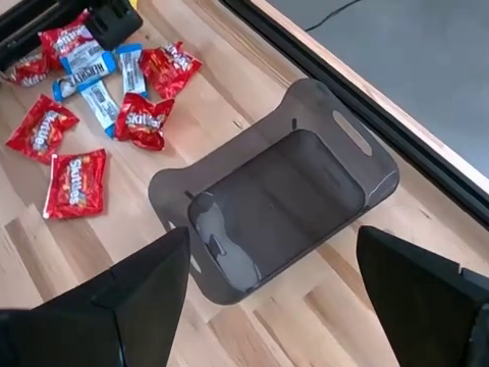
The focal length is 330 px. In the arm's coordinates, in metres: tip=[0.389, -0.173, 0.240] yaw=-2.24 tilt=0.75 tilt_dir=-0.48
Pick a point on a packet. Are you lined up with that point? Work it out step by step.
Packet: pixel (75, 189)
Going straight down, the gripper lands at: (297, 288)
Offset right in the picture ~ -0.257 m
Offset up in the picture ~ 0.112 m
Picture right, in the arm's axes = (cos(yaw), sin(yaw)) = (cos(-2.24), sin(-2.24)) = (-0.620, -0.784)
Picture up, in the arm's axes = (-sin(yaw), cos(yaw)) = (0.784, -0.620)
Move = offset right * picture right + offset up * picture up = -0.257 * (-0.620, -0.784) + 0.112 * (0.784, -0.620) = (0.247, 0.132) m
Target = tip + move = (0.389, -0.173) + (0.247, 0.132) = (0.636, -0.041) m
Length of the move = sqrt(0.247**2 + 0.132**2) = 0.280 m
Lined up (within 0.02 m)? 0.280 >= 0.02, so no
